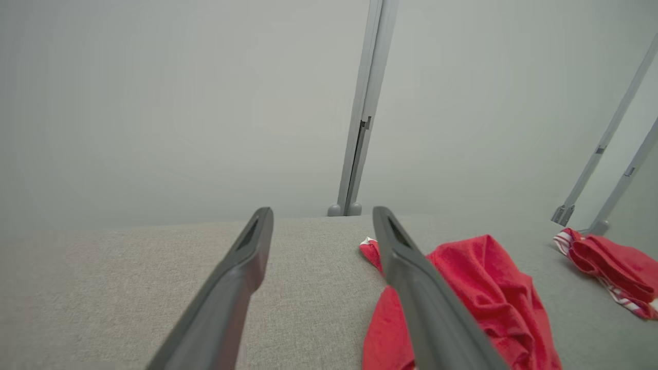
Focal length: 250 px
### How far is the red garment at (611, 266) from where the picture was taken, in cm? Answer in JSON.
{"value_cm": 32.8}

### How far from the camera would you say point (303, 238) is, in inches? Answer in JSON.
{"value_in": 14.5}

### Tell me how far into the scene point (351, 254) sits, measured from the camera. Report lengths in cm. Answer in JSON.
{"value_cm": 34.0}

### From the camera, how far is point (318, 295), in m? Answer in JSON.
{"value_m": 0.267}

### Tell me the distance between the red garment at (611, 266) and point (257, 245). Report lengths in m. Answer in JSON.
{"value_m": 0.487}

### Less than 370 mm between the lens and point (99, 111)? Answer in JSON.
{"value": false}

